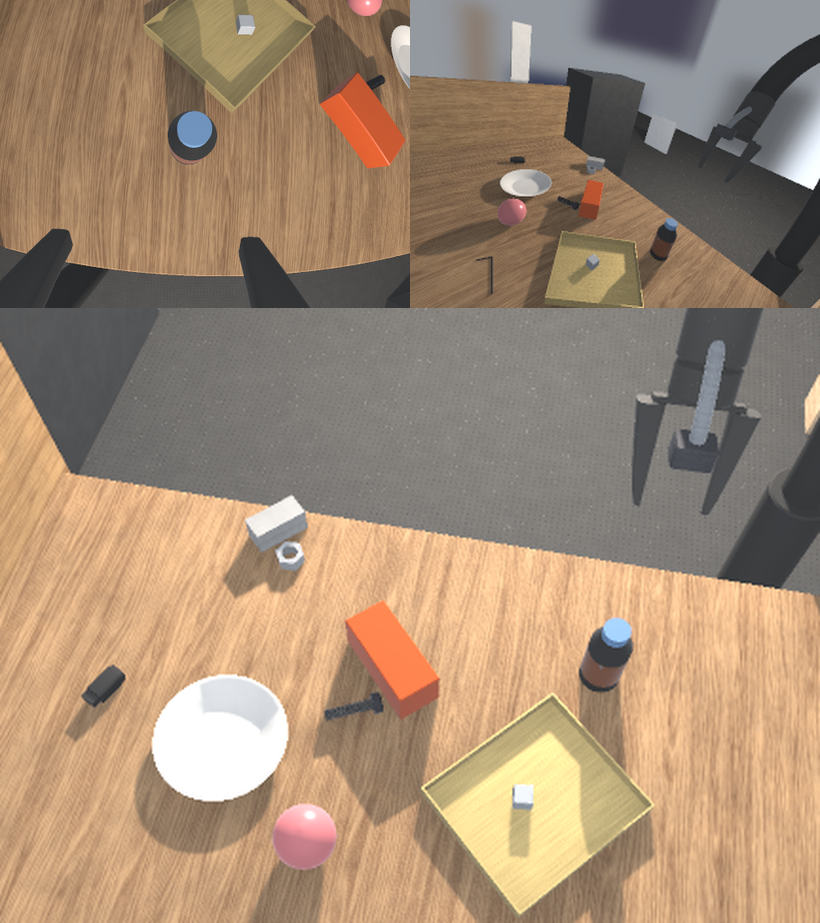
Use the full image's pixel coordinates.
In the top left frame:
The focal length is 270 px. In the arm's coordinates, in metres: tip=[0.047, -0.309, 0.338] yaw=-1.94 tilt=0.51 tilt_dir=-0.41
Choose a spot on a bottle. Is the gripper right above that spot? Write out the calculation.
Bottle: at (191, 135)
Where the gripper would land: (169, 199)
Gap right in the picture ~ 0.019 m
Gap up in the picture ~ 0.062 m
Picture right, in the arm's axes = (cos(yaw), sin(yaw)) = (cos(-1.94), sin(-1.94)) = (-0.361, -0.933)
Picture up, in the arm's axes = (-sin(yaw), cos(yaw)) = (0.933, -0.361)
Move = gap right * picture right + gap up * picture up = 0.019 * (-0.361, -0.933) + 0.062 * (0.933, -0.361) = (0.051, -0.040) m
New position = tip + move = (0.047, -0.309) + (0.051, -0.040) = (0.098, -0.349) m
Length of the move = sqrt(0.051**2 + (-0.040)**2) = 0.065 m
Lined up (within 0.02 m)? 0.065 >= 0.02, so no
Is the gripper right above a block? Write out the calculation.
Block: at (364, 122)
Where the gripper would land: (169, 199)
Gap right in the picture ~ 0.245 m
Gap up in the picture ~ 0.095 m
Picture right, in the arm's axes = (cos(yaw), sin(yaw)) = (cos(-1.94), sin(-1.94)) = (-0.361, -0.933)
Picture up, in the arm's axes = (-sin(yaw), cos(yaw)) = (0.933, -0.361)
Move = gap right * picture right + gap up * picture up = 0.245 * (-0.361, -0.933) + 0.095 * (0.933, -0.361) = (0.000, -0.263) m
New position = tip + move = (0.047, -0.309) + (0.000, -0.263) = (0.047, -0.572) m
Length of the move = sqrt(0.000**2 + (-0.263)**2) = 0.263 m
Lined up (within 0.02 m)? 0.263 >= 0.02, so no
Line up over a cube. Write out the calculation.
Cube: at (245, 24)
Where the gripper would land: (169, 199)
Gap right in the picture ~ 0.096 m
Gap up in the picture ~ 0.232 m
Picture right, in the arm's axes = (cos(yaw), sin(yaw)) = (cos(-1.94), sin(-1.94)) = (-0.361, -0.933)
Picture up, in the arm's axes = (-sin(yaw), cos(yaw)) = (0.933, -0.361)
Move = gap right * picture right + gap up * picture up = 0.096 * (-0.361, -0.933) + 0.232 * (0.933, -0.361) = (0.182, -0.173) m
New position = tip + move = (0.047, -0.309) + (0.182, -0.173) = (0.229, -0.482) m
Length of the move = sqrt(0.182**2 + (-0.173)**2) = 0.251 m
Lined up already (within 0.02 m)? 0.251 >= 0.02, so no
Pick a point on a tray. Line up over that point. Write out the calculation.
Tray: at (217, 36)
Where the gripper would land: (169, 199)
Gap right in the picture ~ 0.060 m
Gap up in the picture ~ 0.223 m
Picture right, in the arm's axes = (cos(yaw), sin(yaw)) = (cos(-1.94), sin(-1.94)) = (-0.361, -0.933)
Picture up, in the arm's axes = (-sin(yaw), cos(yaw)) = (0.933, -0.361)
Move = gap right * picture right + gap up * picture up = 0.060 * (-0.361, -0.933) + 0.223 * (0.933, -0.361) = (0.186, -0.136) m
New position = tip + move = (0.047, -0.309) + (0.186, -0.136) = (0.233, -0.445) m
Length of the move = sqrt(0.186**2 + (-0.136)**2) = 0.230 m
Lined up already (within 0.02 m)? 0.230 >= 0.02, so no
